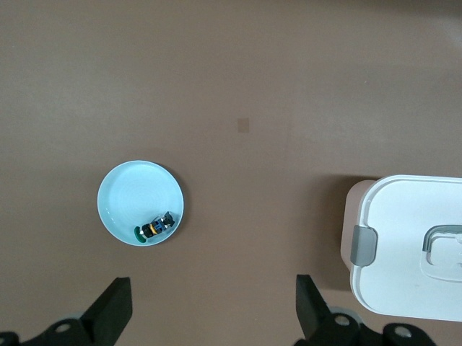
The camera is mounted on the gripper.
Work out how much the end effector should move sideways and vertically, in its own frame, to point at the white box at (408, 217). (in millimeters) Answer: The sideways and vertical offset from the gripper's axis to the white box at (408, 217) is 289mm right and 28mm down.
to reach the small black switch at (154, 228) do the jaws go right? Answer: no
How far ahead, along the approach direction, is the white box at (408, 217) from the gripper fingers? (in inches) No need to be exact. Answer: Roughly 11in.
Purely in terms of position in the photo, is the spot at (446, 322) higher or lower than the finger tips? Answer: In the photo, the spot at (446, 322) appears lower than the finger tips.
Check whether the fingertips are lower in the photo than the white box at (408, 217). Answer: Yes.
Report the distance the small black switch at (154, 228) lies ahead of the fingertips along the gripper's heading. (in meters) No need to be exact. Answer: 0.41m.
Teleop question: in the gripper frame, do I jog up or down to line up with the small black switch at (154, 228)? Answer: In the end effector's frame, the vertical direction toward the small black switch at (154, 228) is down.
